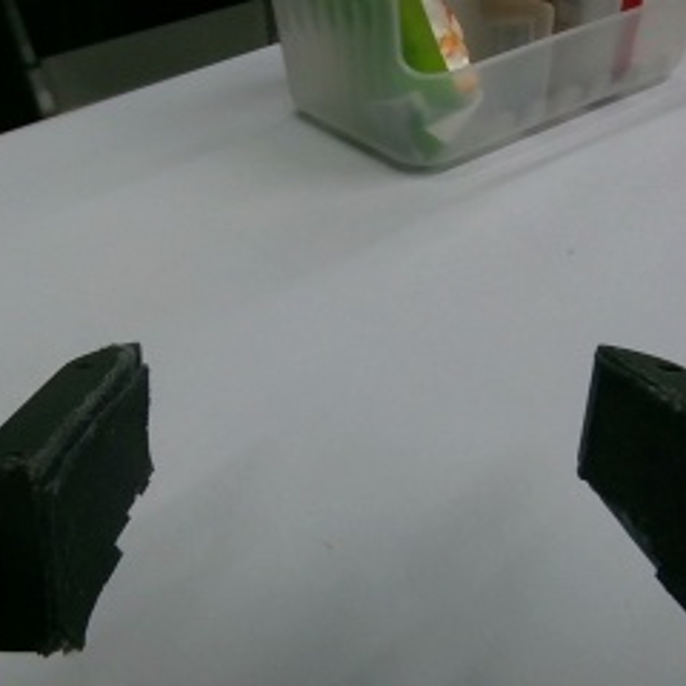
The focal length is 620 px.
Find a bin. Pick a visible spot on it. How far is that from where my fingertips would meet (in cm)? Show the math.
Where the fingertips would meet: pixel (364, 384), depth ≈ 11.4 cm
Bin: pixel (504, 78), depth ≈ 29.1 cm
Forward = object depth − fingertip depth = 29.1 − 11.4 = 17.7 cm
Right of the fingertips ≈ 8.1 cm
Down from the fingertips ≈ -13.2 cm
Straight-line distance = √(forward² + right² + down²) = √(17.7² + 8.1² + (-13.2)²) = 23.5 cm
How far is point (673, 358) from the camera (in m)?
0.21
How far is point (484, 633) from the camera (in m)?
0.15
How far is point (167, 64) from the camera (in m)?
1.74
